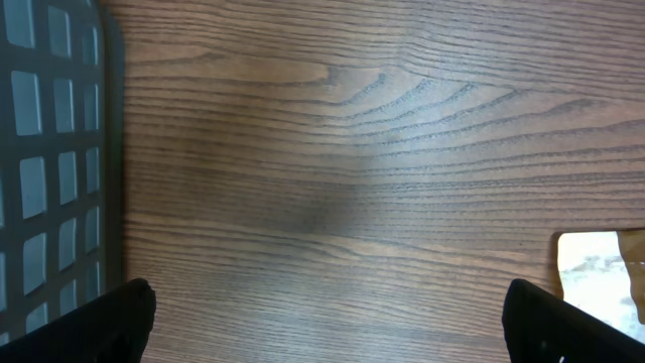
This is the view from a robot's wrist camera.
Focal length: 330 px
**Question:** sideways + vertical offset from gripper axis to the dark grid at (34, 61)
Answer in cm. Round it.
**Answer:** The sideways and vertical offset from the gripper's axis to the dark grid at (34, 61) is 12 centimeters to the left and 6 centimeters up.

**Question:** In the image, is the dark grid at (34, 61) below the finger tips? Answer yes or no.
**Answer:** No.

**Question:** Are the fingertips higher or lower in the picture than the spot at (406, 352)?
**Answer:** In the picture, the fingertips appear higher than the spot at (406, 352).

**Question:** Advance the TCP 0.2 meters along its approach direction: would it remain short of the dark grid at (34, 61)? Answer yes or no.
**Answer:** no

